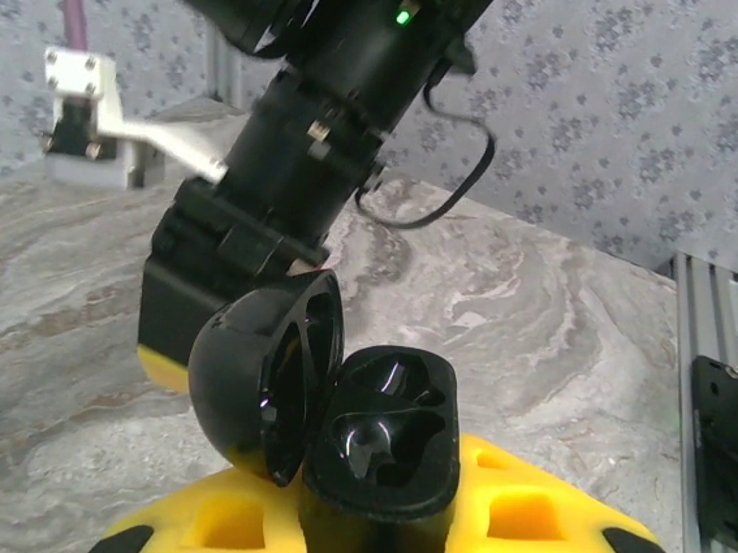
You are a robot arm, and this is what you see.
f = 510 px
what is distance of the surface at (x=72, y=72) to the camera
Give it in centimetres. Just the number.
19.2
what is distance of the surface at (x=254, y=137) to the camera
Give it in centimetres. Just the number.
21.3
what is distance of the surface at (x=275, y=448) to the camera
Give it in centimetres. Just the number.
6.5
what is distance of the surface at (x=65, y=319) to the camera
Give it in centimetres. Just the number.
41.2
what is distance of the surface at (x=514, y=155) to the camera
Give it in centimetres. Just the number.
70.8
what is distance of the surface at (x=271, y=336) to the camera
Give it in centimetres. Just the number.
6.4
